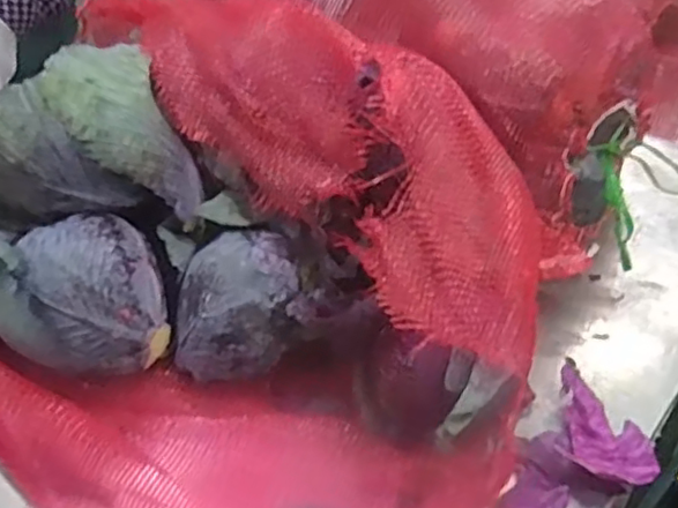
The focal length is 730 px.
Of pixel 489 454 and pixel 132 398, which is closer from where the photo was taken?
pixel 489 454

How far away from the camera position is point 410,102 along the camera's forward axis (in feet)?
2.128

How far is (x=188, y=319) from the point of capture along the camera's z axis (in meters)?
0.660

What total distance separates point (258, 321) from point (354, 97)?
21.9cm

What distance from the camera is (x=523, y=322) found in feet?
1.920

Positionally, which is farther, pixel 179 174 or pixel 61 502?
pixel 179 174

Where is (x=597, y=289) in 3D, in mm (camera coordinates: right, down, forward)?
(281, 38, 789)

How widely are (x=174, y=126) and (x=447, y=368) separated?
346 mm

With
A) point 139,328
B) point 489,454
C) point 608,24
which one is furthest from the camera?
point 608,24

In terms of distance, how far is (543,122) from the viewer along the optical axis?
0.705 metres

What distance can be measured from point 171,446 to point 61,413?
0.309 ft

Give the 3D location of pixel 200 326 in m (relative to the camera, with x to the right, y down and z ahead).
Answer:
(-0.122, 0.064, 0.647)

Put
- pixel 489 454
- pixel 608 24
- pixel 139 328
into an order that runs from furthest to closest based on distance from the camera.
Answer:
1. pixel 608 24
2. pixel 139 328
3. pixel 489 454

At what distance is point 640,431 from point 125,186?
0.517 m

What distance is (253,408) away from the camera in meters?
0.680

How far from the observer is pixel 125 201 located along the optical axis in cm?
69.8

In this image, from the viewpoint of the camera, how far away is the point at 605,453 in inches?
24.18

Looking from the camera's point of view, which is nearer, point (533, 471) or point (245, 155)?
point (533, 471)

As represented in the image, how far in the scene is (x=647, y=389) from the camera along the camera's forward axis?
68.1 centimetres

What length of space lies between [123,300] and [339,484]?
24.5 centimetres

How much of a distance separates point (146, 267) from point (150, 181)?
7.9cm

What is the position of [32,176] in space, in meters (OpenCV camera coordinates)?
(-0.274, -0.070, 0.655)

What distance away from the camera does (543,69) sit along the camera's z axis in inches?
27.14
